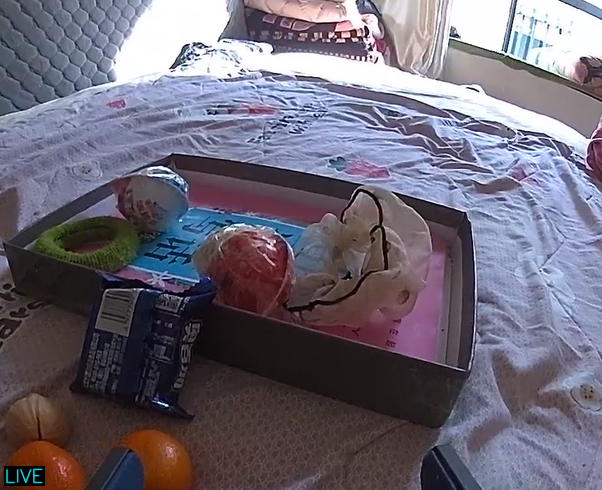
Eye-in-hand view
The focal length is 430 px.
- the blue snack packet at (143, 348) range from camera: 181 millimeters
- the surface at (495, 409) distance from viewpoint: 201 millimeters
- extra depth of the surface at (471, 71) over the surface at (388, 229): 2261 millimeters
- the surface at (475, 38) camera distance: 2947 millimeters
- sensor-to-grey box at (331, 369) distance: 198 millimeters
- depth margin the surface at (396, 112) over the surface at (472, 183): 242 millimeters
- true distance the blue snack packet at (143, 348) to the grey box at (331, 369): 89 millimeters
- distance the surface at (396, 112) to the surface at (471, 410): 675 millimeters
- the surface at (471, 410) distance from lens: 198 millimeters
